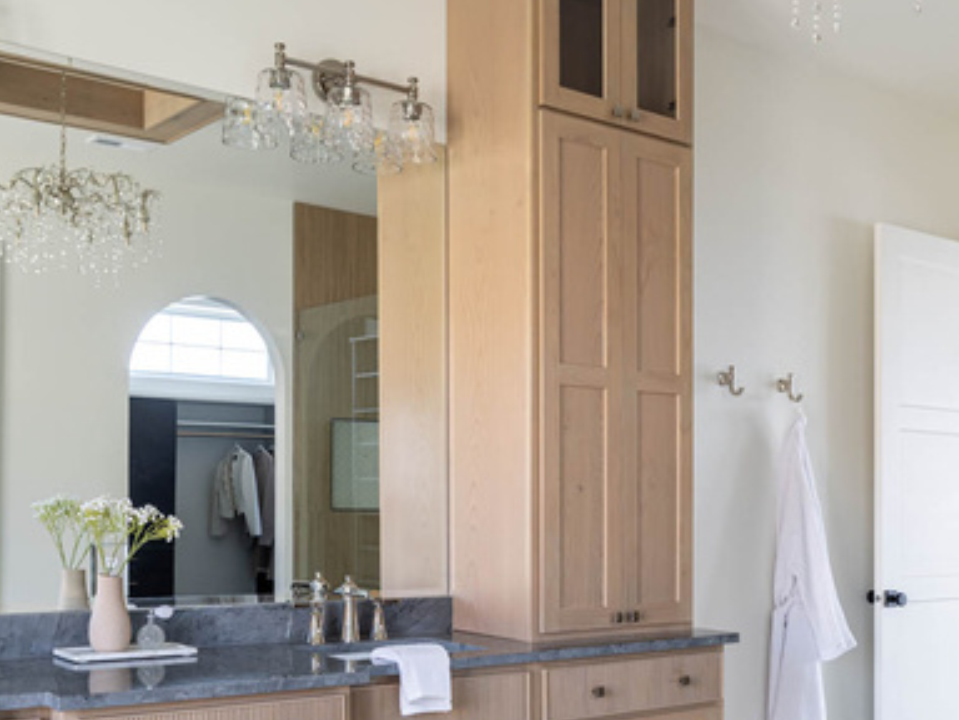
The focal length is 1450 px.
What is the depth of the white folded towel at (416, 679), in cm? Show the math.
Endpoints: (372, 660), (450, 660)
Real span ≈ 17.6 cm
Span in the image = 450 − 372 = 78 px
Depth = focal length × real span / span in the image = 1450 × 17.6 / 78 = 327.2 cm
